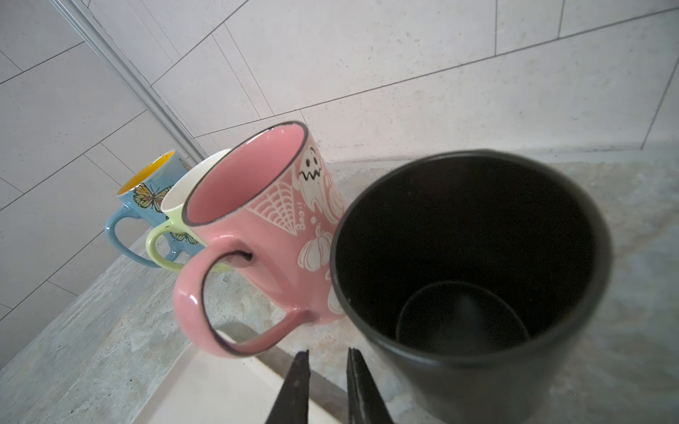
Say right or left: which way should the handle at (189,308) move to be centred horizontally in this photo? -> right
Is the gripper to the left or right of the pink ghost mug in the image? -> right
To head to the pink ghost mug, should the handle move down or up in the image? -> up
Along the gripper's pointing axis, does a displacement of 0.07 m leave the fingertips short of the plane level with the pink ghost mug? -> no
